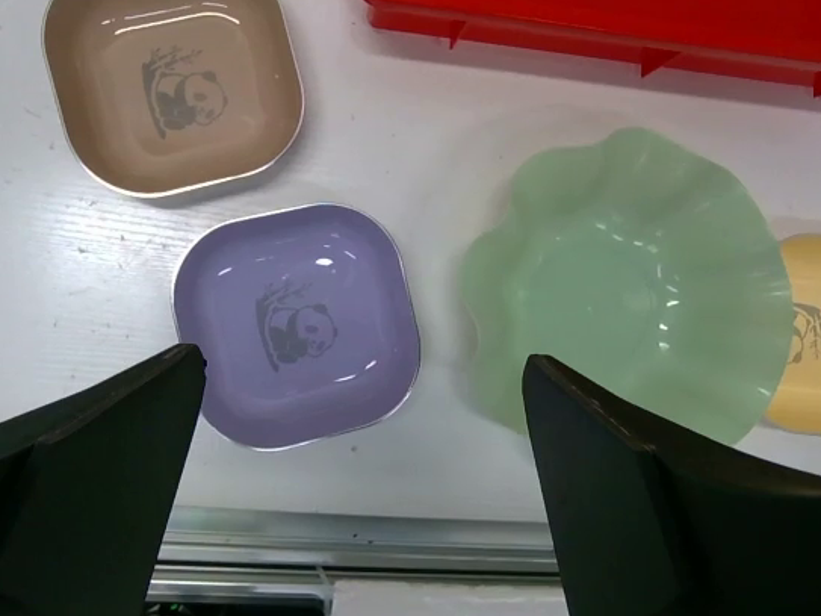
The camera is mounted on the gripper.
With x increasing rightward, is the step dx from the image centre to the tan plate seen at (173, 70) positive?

No

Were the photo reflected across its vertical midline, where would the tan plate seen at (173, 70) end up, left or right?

Right

